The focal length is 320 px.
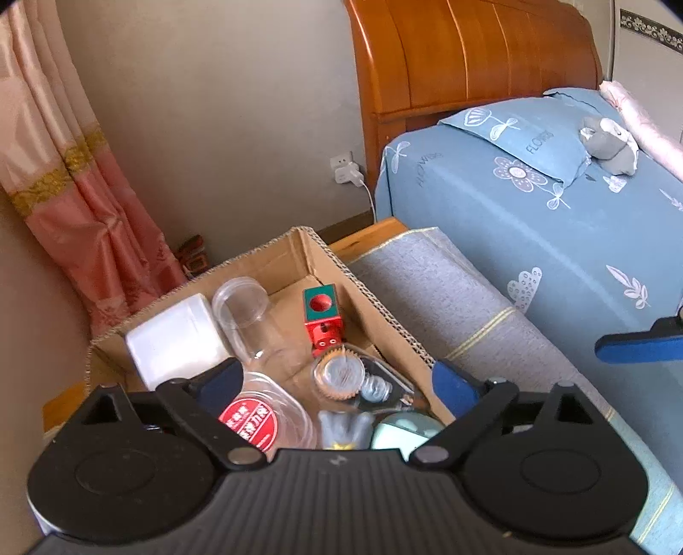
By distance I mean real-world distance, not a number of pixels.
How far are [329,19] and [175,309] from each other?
3.031 ft

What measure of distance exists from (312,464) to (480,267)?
2.362ft

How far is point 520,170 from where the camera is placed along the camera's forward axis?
26.53 inches

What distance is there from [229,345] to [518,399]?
23.5cm

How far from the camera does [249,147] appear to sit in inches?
34.00

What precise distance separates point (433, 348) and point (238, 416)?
0.588ft

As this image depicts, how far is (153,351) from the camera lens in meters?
0.239

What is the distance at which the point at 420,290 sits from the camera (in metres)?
0.328

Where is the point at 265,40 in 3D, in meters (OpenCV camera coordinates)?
(-0.200, -0.681, 0.667)

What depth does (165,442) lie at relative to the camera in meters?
0.060

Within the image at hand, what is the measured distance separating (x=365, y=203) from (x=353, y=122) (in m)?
0.318

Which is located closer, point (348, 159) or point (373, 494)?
point (373, 494)

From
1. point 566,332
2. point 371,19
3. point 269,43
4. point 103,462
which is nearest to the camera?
point 103,462

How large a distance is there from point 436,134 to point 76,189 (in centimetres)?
90.7

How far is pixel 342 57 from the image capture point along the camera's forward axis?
793 mm

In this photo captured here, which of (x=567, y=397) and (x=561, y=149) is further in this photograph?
(x=561, y=149)

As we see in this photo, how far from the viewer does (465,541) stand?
0.036 metres

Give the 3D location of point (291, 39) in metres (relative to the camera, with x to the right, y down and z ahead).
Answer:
(-0.132, -0.701, 0.696)

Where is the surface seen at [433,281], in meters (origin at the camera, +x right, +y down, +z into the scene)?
(0.102, -0.005, 0.333)

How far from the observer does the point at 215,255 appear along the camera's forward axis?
1.030 metres

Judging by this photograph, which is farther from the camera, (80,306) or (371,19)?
(371,19)

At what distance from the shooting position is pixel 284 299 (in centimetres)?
32.7

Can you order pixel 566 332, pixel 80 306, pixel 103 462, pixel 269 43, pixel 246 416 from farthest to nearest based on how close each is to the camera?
pixel 269 43
pixel 80 306
pixel 566 332
pixel 246 416
pixel 103 462
